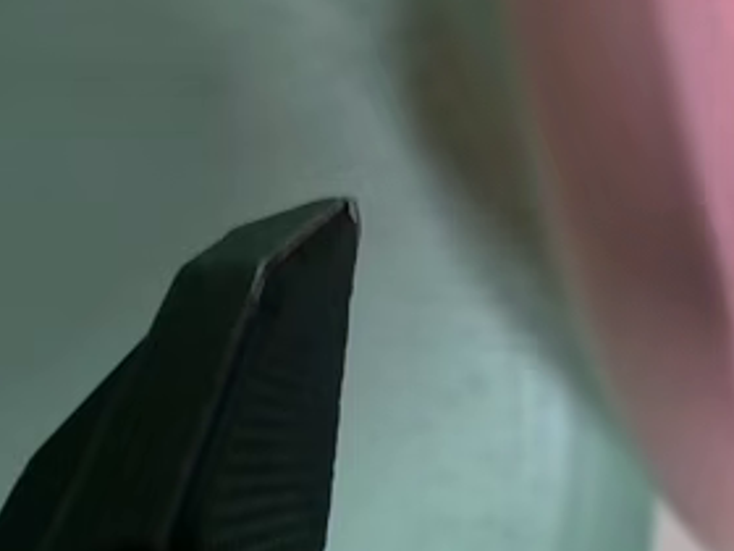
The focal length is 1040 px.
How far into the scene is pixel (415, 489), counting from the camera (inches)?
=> 6.9 inches.
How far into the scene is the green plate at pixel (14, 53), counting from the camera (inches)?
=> 4.7 inches.
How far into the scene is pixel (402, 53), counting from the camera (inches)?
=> 6.5 inches.
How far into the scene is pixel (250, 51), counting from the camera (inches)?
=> 5.8 inches.
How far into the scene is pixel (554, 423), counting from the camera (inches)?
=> 8.0 inches.
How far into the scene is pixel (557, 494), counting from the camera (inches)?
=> 7.9 inches.
